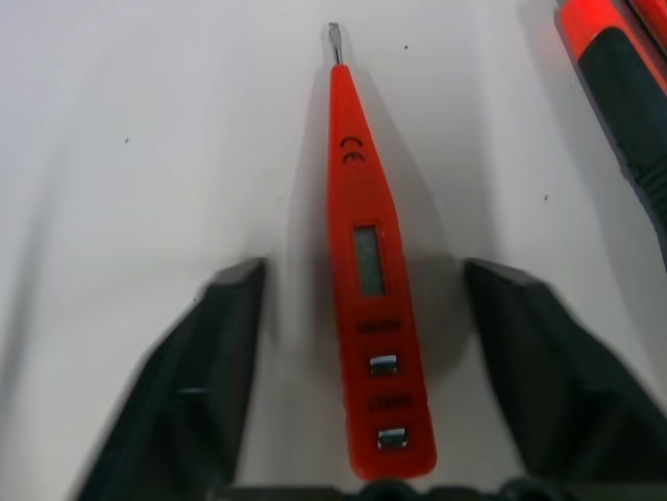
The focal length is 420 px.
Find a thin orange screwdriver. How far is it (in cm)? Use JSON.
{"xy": [365, 283], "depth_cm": 8.9}
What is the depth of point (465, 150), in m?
0.112
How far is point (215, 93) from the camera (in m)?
0.117
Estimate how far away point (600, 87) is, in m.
0.106
